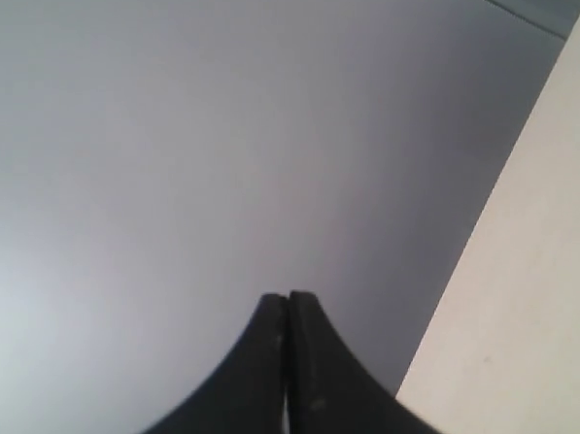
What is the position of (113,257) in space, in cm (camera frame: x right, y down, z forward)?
(-33.5, 7.7, 91.6)

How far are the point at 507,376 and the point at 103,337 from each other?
2.430 ft

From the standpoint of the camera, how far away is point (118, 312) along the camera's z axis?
3.062 feet

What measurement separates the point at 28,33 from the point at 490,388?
0.904 m

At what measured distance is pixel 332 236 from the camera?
3.051 feet

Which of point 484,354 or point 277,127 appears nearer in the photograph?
point 484,354

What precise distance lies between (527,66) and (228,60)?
21.73 inches

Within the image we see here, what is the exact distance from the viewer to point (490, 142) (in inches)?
35.62

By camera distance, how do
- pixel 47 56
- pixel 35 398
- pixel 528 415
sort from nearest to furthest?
pixel 528 415
pixel 47 56
pixel 35 398

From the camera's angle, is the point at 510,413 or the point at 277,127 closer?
the point at 510,413

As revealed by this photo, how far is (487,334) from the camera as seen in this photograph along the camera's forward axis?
1.759 feet

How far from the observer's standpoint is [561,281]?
0.449 m

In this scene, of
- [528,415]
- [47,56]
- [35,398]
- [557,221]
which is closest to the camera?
[528,415]

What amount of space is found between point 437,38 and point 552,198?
477mm

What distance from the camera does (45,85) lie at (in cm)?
86.2

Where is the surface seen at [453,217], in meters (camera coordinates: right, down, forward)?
(0.314, 0.002, 0.925)

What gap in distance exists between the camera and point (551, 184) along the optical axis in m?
0.525

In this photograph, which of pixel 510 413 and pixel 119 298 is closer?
pixel 510 413

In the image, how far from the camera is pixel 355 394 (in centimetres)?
7.5

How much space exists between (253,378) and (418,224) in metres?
0.886

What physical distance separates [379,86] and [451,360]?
0.513m

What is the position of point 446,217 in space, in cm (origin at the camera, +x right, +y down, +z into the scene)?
(30.1, 0.0, 92.5)

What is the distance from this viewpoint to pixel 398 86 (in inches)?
34.99
